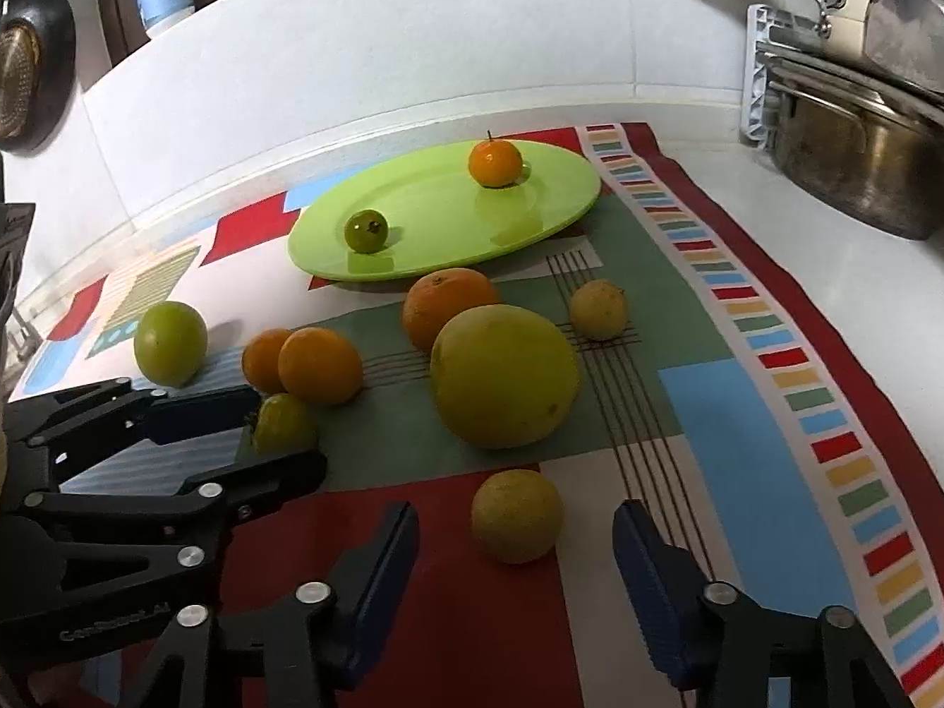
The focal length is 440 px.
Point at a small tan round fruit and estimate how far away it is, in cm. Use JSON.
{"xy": [515, 509], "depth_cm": 11.6}
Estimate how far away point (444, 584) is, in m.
0.126
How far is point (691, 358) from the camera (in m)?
0.177
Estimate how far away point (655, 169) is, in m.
0.313
